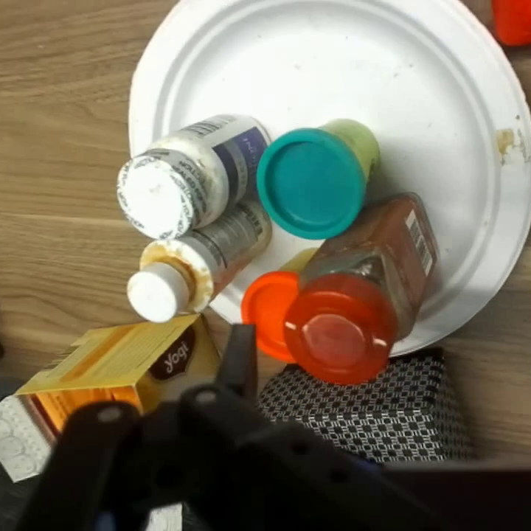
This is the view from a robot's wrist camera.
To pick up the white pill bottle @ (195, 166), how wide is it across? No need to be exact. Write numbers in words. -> four centimetres
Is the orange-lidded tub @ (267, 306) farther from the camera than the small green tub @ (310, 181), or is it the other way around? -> the orange-lidded tub
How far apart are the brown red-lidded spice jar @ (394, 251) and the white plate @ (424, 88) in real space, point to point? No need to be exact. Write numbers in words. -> eight centimetres
